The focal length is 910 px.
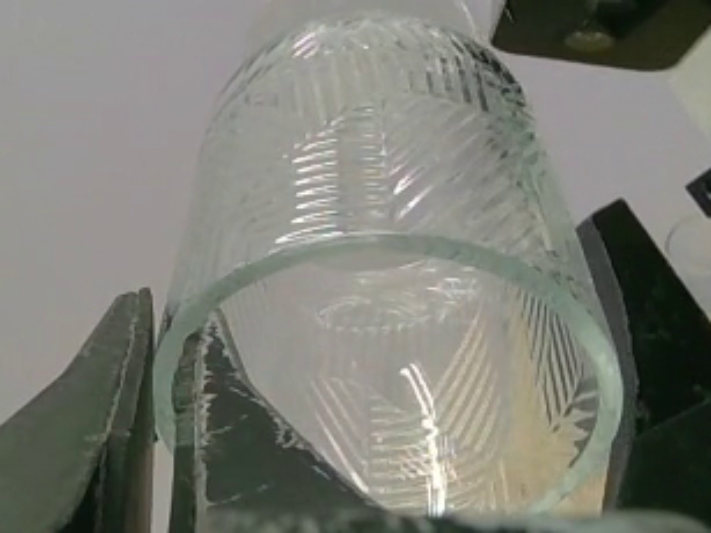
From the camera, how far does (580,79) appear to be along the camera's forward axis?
73.7 cm

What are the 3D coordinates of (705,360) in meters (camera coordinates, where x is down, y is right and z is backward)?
(0.020, 0.078, -0.220)

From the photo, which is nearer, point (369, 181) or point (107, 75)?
point (369, 181)

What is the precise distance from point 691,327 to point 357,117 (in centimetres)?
12.3

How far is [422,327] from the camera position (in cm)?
16.1

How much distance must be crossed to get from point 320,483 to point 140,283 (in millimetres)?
527

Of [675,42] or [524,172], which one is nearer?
[524,172]

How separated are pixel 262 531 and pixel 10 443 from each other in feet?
0.200

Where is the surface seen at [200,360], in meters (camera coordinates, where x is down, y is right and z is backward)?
(0.012, -0.020, -0.113)

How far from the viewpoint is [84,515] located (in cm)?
6.8

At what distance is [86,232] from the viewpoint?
560 mm

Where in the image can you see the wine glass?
(378, 239)

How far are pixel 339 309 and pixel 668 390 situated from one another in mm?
92

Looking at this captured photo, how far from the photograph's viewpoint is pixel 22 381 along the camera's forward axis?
1.788 feet

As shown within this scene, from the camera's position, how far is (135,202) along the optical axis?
1.899 feet

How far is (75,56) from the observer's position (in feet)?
1.770

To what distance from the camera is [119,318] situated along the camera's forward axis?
5.13 inches

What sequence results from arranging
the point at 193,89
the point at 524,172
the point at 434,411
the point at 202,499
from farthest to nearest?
the point at 193,89 → the point at 434,411 → the point at 524,172 → the point at 202,499
